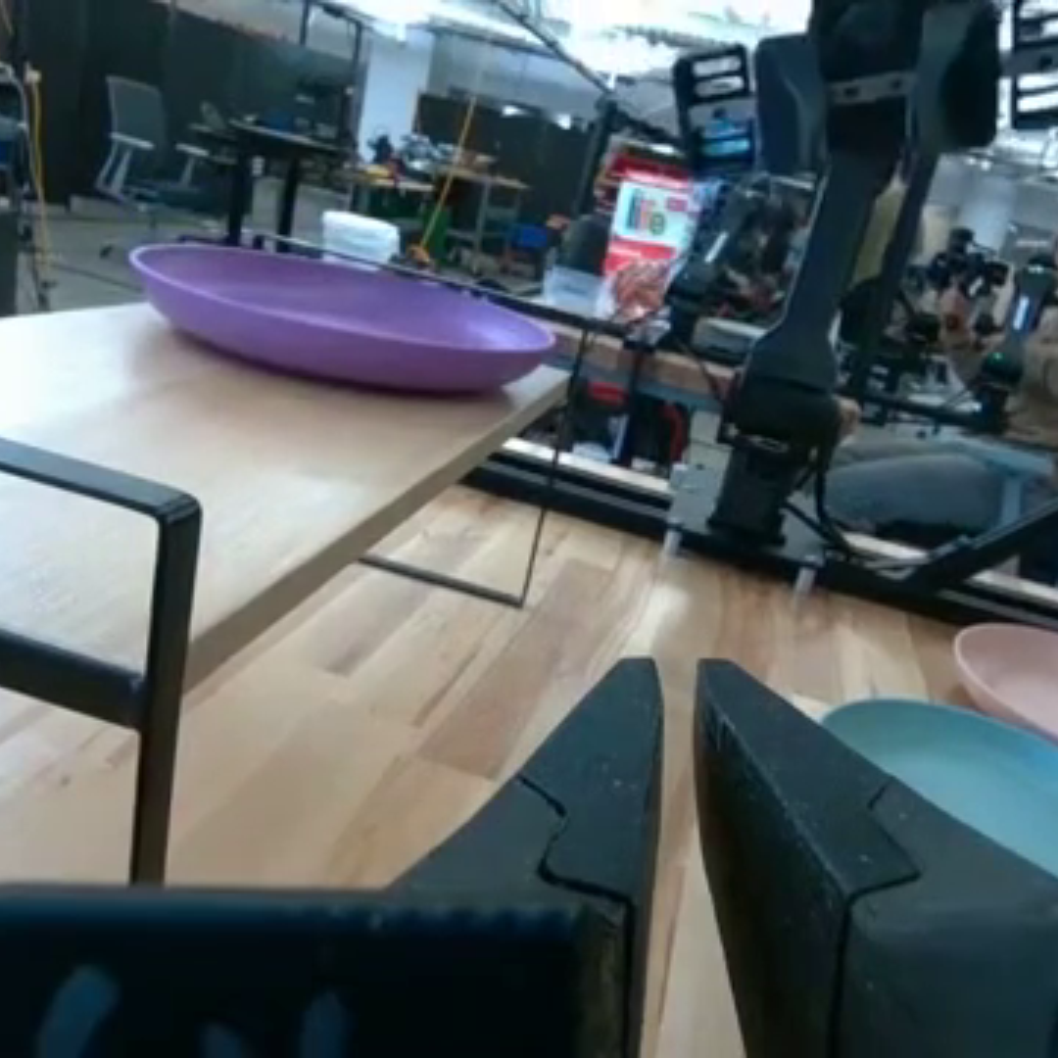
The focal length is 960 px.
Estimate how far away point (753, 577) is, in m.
0.770
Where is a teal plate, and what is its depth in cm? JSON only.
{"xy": [1000, 780], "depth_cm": 53.5}
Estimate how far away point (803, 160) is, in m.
0.446
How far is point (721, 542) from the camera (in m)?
0.778
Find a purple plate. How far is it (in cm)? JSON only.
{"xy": [277, 333], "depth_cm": 37.8}
